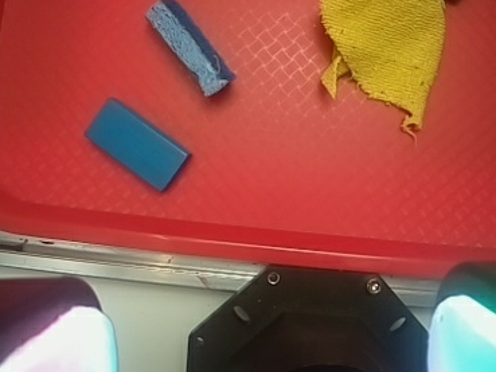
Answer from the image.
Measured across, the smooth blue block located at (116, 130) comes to 3 cm.
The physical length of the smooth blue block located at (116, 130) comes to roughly 6 cm.
